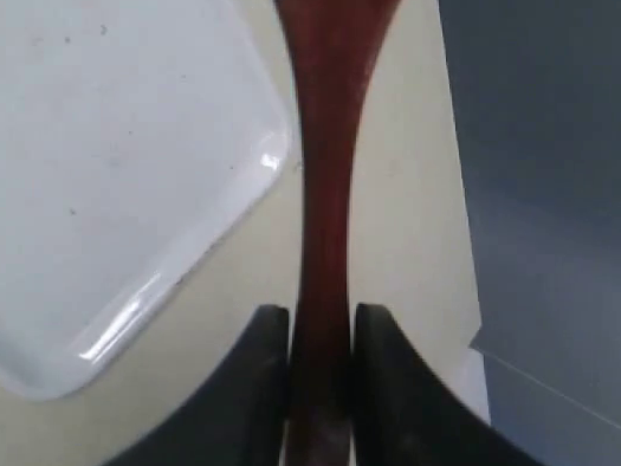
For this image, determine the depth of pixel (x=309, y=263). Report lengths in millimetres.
102 millimetres.
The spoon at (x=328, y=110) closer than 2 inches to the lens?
Nope.
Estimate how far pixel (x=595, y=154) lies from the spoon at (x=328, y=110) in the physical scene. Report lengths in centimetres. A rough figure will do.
47 centimetres.
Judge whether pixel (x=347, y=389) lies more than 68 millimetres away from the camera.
Yep.
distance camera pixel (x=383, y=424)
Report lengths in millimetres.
80 millimetres.
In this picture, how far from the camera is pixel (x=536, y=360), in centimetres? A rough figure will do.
71 centimetres.
